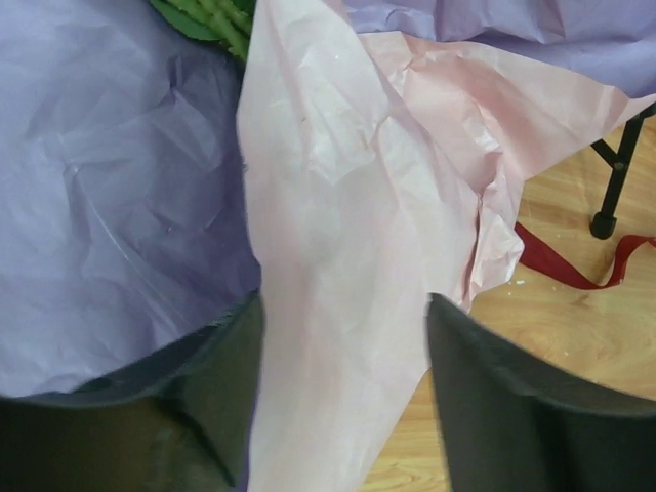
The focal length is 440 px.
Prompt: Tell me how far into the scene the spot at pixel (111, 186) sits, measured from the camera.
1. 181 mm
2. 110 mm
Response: 1.

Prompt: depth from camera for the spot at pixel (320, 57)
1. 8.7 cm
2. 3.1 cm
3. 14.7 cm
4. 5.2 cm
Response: 3.

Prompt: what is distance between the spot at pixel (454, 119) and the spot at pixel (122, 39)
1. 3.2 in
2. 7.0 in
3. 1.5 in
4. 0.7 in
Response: 2.

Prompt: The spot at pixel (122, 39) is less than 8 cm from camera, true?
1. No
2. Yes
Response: 1.

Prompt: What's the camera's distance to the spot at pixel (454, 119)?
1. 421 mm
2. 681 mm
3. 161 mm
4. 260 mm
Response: 4.

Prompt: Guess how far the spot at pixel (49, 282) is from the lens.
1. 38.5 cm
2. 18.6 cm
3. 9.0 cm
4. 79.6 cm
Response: 2.

